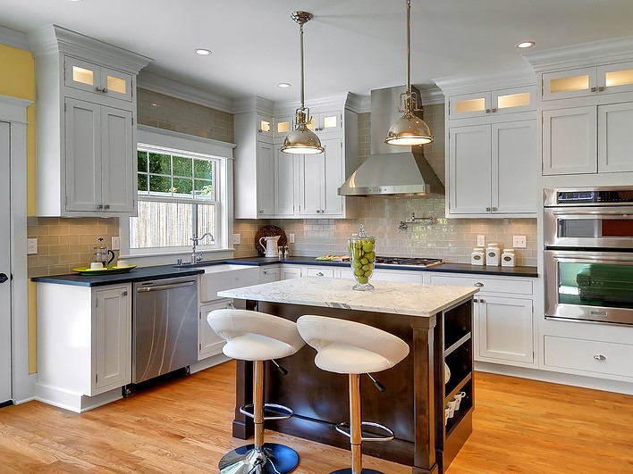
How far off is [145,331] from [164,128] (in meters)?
2.07

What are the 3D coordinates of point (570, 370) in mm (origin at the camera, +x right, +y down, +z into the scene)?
(2110, 1112, 4106)

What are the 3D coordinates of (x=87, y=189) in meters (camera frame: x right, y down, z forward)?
(-1.78, -0.37, 3.89)

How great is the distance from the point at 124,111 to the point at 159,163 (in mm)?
870

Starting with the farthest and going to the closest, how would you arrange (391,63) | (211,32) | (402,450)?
(391,63) > (211,32) > (402,450)

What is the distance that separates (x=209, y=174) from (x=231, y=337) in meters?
3.26

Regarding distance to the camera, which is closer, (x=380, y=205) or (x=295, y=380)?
(x=295, y=380)

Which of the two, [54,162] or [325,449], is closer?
[325,449]

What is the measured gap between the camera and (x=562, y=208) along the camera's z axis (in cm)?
411

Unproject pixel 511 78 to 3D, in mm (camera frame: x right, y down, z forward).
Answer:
(1819, -1481, 4613)

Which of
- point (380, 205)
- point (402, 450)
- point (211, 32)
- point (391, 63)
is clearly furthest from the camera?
point (380, 205)

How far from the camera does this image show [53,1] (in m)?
3.16

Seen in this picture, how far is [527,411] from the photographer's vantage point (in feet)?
11.7

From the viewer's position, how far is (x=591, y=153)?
158 inches

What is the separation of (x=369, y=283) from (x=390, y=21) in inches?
72.7

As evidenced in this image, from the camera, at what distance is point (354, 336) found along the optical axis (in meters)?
2.26

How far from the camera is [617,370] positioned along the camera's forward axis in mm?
3925

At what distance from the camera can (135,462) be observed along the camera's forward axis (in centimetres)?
284

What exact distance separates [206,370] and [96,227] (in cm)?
164

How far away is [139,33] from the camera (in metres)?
3.69

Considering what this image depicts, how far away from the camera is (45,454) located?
9.57 feet

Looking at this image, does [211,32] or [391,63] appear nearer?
[211,32]

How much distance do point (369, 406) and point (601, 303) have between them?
2.29 metres
